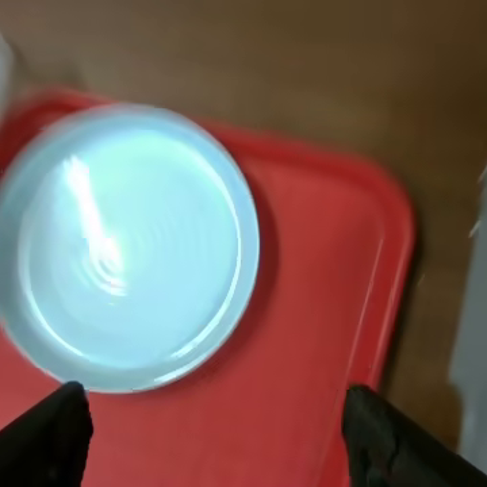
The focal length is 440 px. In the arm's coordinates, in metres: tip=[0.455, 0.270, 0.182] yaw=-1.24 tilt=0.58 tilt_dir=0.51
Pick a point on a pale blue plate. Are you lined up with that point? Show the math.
Pale blue plate: at (125, 244)
Going straight down, the gripper lands at: (251, 339)
Offset right in the image ≈ -0.088 m
Offset up in the image ≈ 0.063 m
Image right, in the arm's axes = (cos(yaw), sin(yaw)) = (cos(-1.24), sin(-1.24)) = (0.325, -0.946)
Image up, in the arm's axes = (-sin(yaw), cos(yaw)) = (0.946, 0.325)
Move = offset right · image right + offset up · image up = -0.088 · (0.325, -0.946) + 0.063 · (0.946, 0.325) = (0.031, 0.104) m
Goal = tip + move = (0.455, 0.270) + (0.031, 0.104) = (0.486, 0.374) m
Distance to move = √(0.031² + 0.104²) = 0.109 m
Lined up (within 0.02 m)? 0.109 ≥ 0.02, so no
